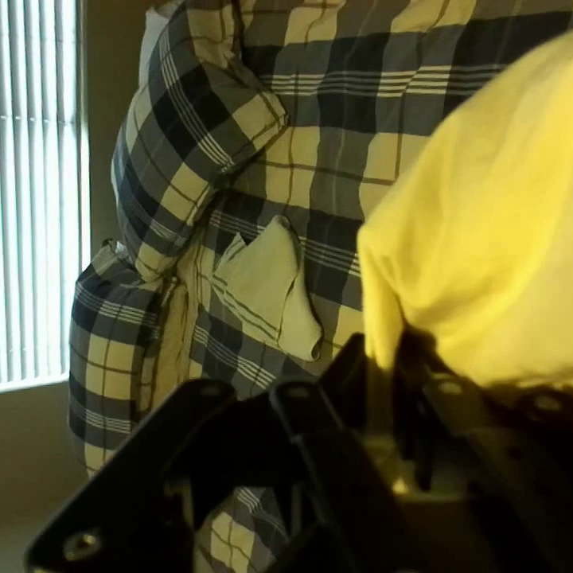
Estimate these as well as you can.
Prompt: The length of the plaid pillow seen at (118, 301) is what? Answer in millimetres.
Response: Probably 555 mm.

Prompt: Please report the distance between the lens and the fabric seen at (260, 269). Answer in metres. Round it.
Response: I'd say 1.17 m.

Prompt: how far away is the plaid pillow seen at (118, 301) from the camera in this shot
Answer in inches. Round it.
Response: Estimated at 58 in.

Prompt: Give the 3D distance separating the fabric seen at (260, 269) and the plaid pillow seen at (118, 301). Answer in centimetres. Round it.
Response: Roughly 47 cm in a straight line.

